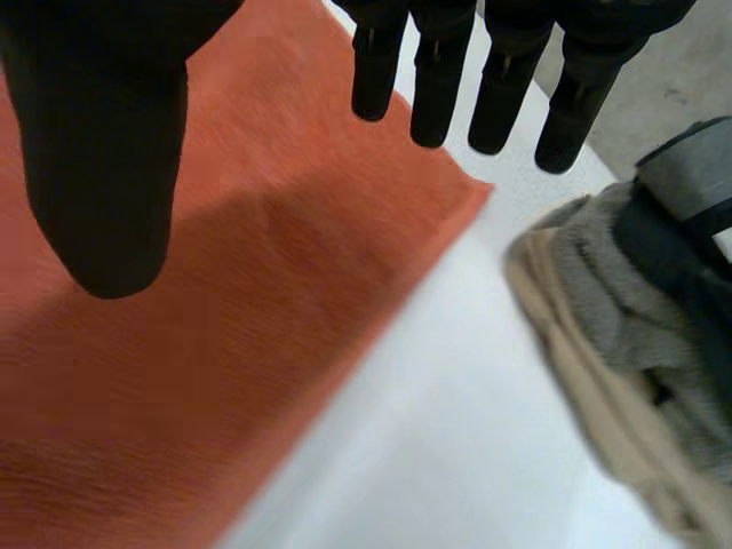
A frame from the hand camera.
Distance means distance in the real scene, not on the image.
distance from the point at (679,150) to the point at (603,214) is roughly 5 cm
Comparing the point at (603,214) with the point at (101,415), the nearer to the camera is the point at (101,415).
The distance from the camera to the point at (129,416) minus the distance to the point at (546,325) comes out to -14 cm.
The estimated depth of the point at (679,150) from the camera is 24 cm.
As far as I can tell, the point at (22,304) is 16 cm from the camera.
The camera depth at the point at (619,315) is 28 cm.
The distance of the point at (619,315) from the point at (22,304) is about 30 cm.
